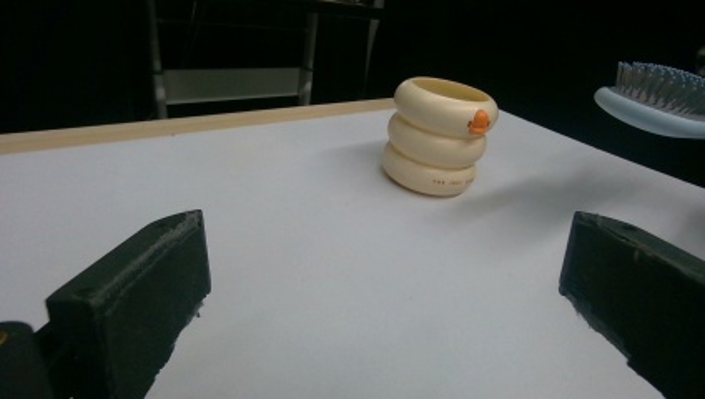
Query: How wide is the cream holder from the gripper's point of view? Give it in millimeters. No need to be exact. Digits only.
Result: 96
